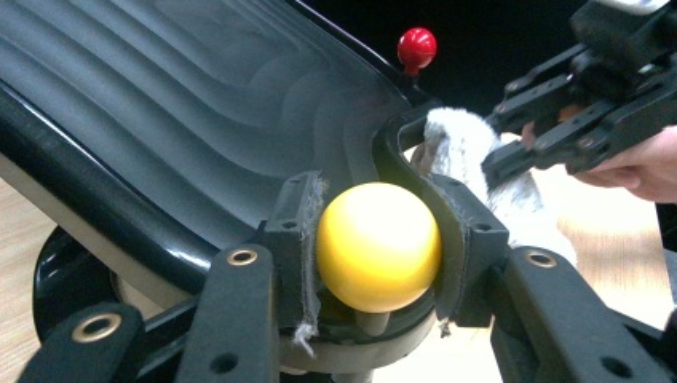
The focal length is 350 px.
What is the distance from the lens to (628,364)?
47 millimetres

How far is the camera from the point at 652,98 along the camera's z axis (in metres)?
0.188

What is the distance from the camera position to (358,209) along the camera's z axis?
0.293ft

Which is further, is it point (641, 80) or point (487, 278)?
point (641, 80)

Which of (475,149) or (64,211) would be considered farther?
(475,149)

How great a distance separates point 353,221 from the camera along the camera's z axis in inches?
3.43

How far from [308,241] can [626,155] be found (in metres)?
0.228

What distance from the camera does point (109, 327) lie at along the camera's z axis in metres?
0.055

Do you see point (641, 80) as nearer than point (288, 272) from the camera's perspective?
No

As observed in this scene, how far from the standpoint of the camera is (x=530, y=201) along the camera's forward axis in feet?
0.716

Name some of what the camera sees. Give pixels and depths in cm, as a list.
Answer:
- yellow ball (379, 244): 8.3 cm

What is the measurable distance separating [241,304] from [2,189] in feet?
1.166

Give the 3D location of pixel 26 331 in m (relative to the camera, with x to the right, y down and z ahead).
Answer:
(-0.176, 0.078, 0.194)

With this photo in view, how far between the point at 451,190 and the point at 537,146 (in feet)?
0.473

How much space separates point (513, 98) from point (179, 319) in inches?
9.59

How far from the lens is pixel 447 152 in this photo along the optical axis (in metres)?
0.213

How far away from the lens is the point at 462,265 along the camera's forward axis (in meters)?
0.077

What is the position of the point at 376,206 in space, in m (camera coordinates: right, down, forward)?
(0.010, 0.004, 0.090)
